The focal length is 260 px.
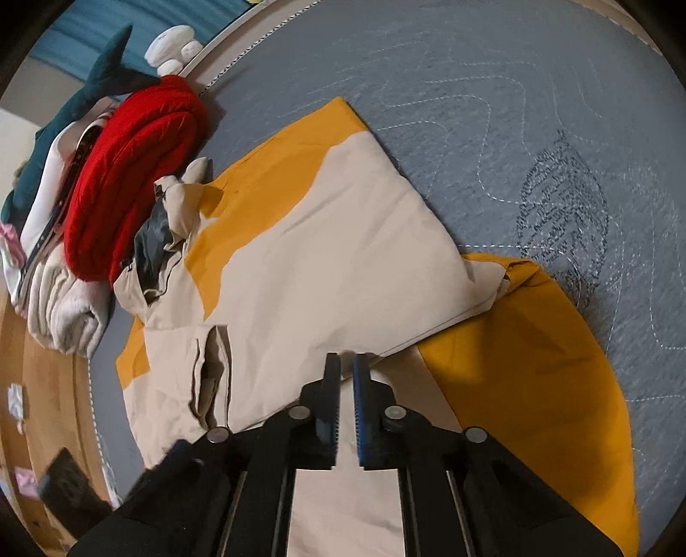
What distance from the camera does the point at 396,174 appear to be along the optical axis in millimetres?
150

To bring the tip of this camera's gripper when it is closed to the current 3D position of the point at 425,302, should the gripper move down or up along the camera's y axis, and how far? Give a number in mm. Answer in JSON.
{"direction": "up", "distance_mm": 31}

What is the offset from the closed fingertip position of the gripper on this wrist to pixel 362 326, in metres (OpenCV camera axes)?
(0.008, -0.018, 0.004)

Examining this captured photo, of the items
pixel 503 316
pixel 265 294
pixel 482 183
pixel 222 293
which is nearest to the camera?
pixel 503 316

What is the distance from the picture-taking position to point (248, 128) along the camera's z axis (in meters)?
0.339

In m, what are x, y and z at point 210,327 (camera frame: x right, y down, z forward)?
(-0.106, 0.030, 0.192)

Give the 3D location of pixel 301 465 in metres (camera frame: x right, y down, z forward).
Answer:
(-0.012, 0.051, 0.064)

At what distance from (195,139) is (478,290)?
23.93 inches

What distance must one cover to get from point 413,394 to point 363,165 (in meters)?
0.143

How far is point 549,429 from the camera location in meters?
0.088

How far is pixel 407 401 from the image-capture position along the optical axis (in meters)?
0.127

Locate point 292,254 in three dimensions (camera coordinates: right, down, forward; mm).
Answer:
(-34, -23, 171)

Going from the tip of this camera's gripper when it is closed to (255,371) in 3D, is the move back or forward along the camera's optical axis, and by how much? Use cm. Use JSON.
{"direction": "forward", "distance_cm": 4.0}

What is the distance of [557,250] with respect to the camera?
0.108 metres

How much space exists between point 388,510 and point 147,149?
645 millimetres

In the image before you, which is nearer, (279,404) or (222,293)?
(279,404)

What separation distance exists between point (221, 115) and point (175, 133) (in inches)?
4.81

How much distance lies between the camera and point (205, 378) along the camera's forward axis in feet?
0.630

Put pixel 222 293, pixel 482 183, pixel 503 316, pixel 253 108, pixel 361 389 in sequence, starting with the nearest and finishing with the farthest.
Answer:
pixel 361 389 → pixel 503 316 → pixel 482 183 → pixel 222 293 → pixel 253 108

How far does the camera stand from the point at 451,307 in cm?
11.5

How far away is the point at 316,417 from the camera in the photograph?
77 mm

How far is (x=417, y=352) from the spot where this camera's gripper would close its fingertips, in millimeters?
38

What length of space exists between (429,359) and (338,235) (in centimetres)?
8.8

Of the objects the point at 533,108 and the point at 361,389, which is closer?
the point at 361,389

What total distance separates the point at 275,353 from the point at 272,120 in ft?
1.033

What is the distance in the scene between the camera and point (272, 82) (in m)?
0.363
